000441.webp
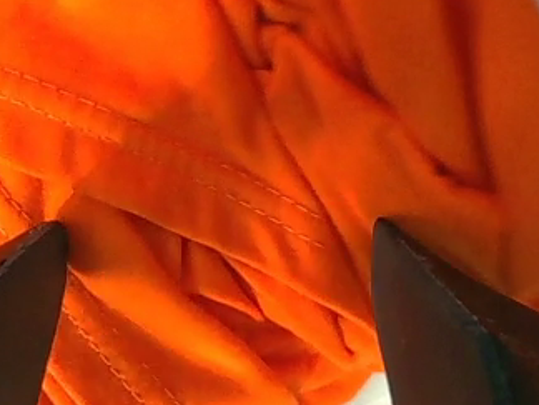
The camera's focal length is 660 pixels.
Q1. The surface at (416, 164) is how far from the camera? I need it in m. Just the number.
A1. 0.118

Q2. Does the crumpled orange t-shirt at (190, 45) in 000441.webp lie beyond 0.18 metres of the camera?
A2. No.

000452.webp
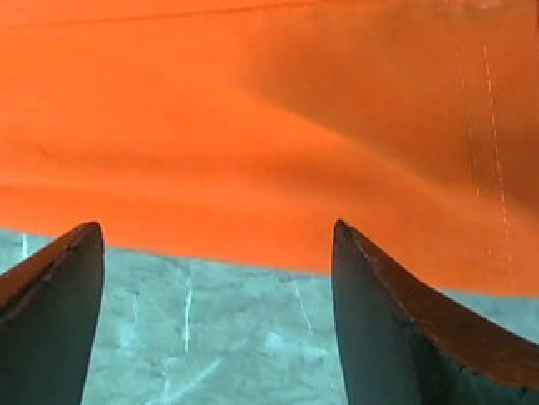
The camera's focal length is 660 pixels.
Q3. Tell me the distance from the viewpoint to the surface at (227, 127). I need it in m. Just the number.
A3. 0.197

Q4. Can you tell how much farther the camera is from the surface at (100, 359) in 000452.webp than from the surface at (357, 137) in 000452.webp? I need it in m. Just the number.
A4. 0.097

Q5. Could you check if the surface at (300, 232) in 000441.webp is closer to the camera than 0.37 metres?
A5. Yes.

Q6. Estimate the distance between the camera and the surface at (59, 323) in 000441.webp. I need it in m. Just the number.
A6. 0.145

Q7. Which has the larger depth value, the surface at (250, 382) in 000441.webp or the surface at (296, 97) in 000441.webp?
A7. surface at (250, 382) in 000441.webp

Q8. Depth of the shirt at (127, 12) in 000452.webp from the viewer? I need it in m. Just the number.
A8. 0.191

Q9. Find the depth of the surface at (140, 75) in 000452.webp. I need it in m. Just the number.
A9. 0.200

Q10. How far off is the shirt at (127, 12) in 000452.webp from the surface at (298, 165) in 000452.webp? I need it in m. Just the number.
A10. 0.069

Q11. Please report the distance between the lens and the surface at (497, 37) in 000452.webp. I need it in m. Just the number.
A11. 0.157

